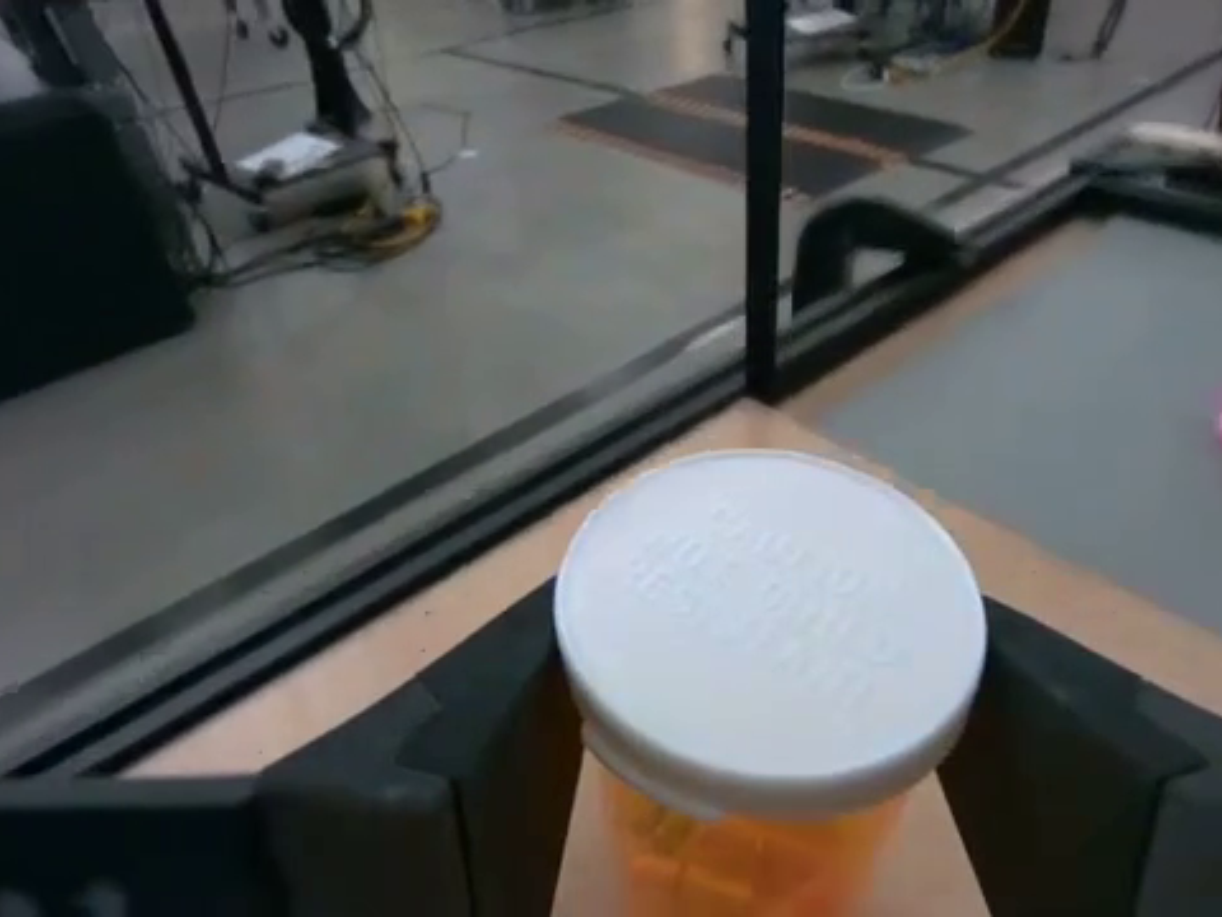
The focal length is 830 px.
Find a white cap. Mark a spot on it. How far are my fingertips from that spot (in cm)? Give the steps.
Where the fingertips would meet: pixel (753, 610), depth ≈ 11.0 cm
White cap: pixel (775, 615), depth ≈ 8.5 cm
Ahead = object depth - fingertip depth = 8.5 - 11.0 = -2.5 cm
Right of the fingertips ≈ 0.0 cm
Down from the fingertips ≈ -0.4 cm
Distance = sqrt(ahead^2 + right^2 + down^2) = sqrt((-2.5)^2 + 0.0^2 + (-0.4)^2) = 2.5 cm
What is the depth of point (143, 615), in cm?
149.4
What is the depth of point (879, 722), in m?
0.076
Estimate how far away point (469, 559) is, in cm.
24.1
